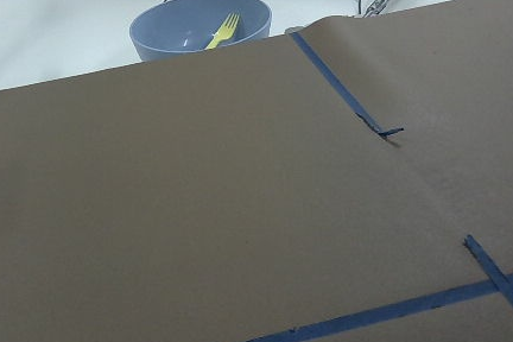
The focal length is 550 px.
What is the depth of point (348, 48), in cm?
62.0
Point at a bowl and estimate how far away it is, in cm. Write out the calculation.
Pixel: (178, 26)
Edges: (131, 36), (268, 9)
Size in pixels = √((268 - 131)² + (36 - 9)²) = 140 px
Physical size ≈ 19.6 cm
Distance = focal length · physical size / size in pixels = 550 · 19.6 / 140 = 77.0 cm
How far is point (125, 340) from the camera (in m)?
0.343
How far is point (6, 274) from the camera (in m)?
0.402
